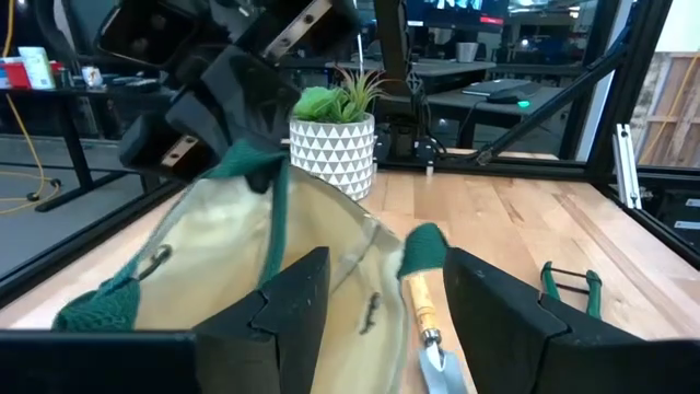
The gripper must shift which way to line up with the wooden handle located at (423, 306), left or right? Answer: right
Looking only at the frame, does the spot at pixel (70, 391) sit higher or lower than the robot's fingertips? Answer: lower
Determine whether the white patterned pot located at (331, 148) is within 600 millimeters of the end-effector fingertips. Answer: yes
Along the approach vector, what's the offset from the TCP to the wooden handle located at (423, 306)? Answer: 19 centimeters
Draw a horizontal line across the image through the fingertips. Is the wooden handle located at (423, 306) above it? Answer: no
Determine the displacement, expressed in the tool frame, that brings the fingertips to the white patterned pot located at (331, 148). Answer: left by 4 centimeters, then down by 5 centimeters, then forward by 41 centimeters
